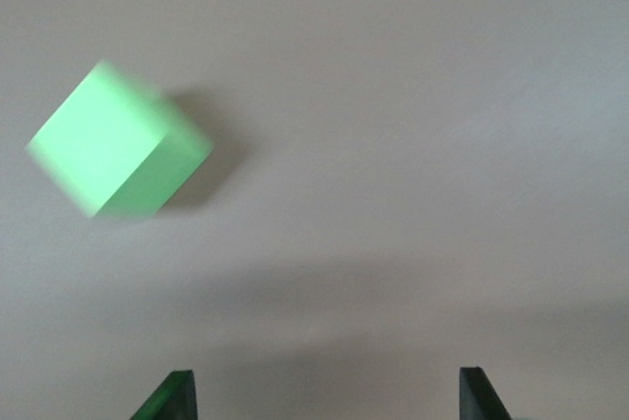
Query: Would the gripper have to move left or right to meet the green cube? Answer in JSON.
Result: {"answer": "left"}
Query: How far does the arm still need to advance before the fingertips are even with the green cube? Answer in cm. Answer in JSON.
Result: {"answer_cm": 9.6}
